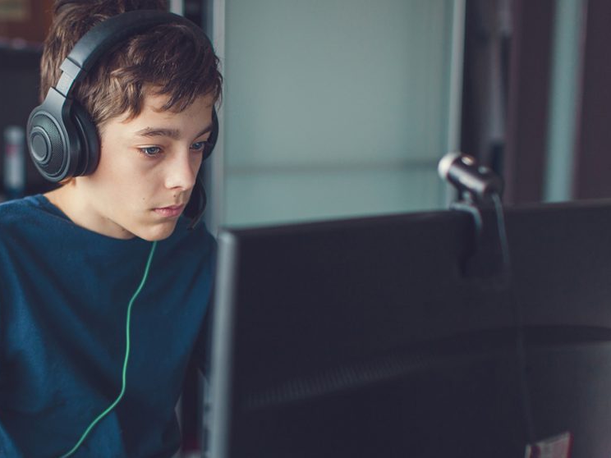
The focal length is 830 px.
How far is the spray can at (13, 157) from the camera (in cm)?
261.3
